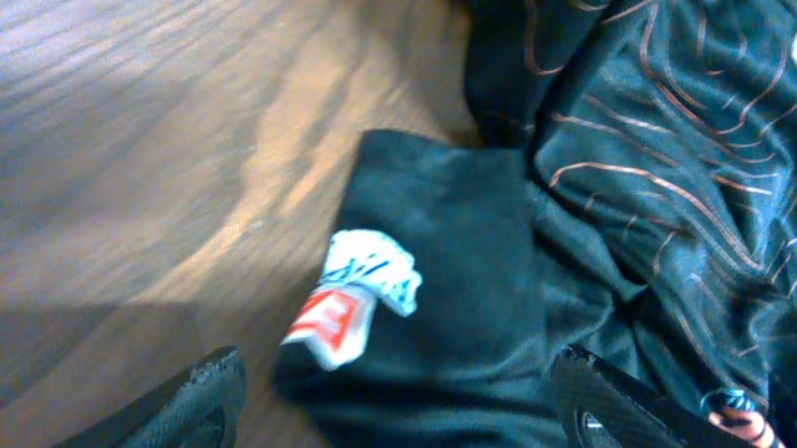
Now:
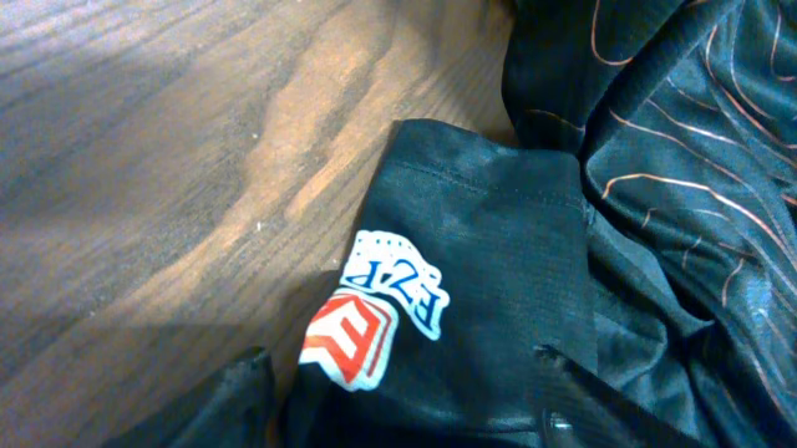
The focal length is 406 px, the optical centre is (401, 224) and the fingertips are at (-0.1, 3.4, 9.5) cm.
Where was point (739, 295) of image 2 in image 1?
[669, 263]
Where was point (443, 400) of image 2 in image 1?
[415, 361]
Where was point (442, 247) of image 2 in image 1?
[410, 237]
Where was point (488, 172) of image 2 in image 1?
[445, 171]
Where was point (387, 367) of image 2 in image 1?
[367, 339]
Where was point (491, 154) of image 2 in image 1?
[446, 156]
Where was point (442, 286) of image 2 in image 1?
[416, 268]
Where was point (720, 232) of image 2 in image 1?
[659, 210]
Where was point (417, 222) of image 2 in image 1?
[388, 217]
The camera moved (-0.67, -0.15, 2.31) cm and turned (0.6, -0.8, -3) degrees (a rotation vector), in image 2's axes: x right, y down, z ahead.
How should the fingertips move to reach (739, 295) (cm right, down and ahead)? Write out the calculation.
In image 1: (669, 263)
Lens distortion: small
With the camera's turn undone = (669, 263) rotated by (-0.6, 0.8, 3) degrees = (675, 282)
Shift in x = 675 - 739 = -64 px
Pixels from centre = 675 - 401 = 274 px
Depth = (focal length · move right - pixels from centre · move ahead) / shift = (406 · (-0.67) - 274 · 2.31) / (-64) = (-272.02 - 632.94) / (-64) = -904.96 / (-64) = 14.1 cm
Right of the camera ≈ 11.9 cm
Down from the camera ≈ 2.5 cm
From the fingertips = (right, down, depth) - fingertips = (11.9, 2.5, 14.1) - (-0.1, 3.4, 9.5) = (12.0, -0.9, 4.6) cm
Between the fingers? no
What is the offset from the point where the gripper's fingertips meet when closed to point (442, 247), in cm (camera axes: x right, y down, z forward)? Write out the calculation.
In image 1: (410, 237)
Lens distortion: small
With the camera's turn undone = (410, 237) rotated by (-0.6, 0.8, 3) degrees = (415, 242)
Shift in x = 415 - 442 = -27 px
Pixels from centre = 415 - 401 = 14 px
Depth = (focal length · move right - pixels from centre · move ahead) / shift = (406 · (-0.67) - 14 · 2.31) / (-27) = (-272.02 - 32.34) / (-27) = -304.36 / (-27) = 11.3 cm
Right of the camera = (x - centre x) · depth / focal length = (442 - 401) · 11.3 / 406 = 1.1 cm
Down from the camera = (y - centre y) · depth / focal length = (247 - 224) · 11.3 / 406 = 0.6 cm
From the fingertips = (right, down, depth) - fingertips = (1.1, 0.6, 11.3) - (-0.1, 3.4, 9.5) = (1.2, -2.8, 1.8) cm
Between the fingers? no
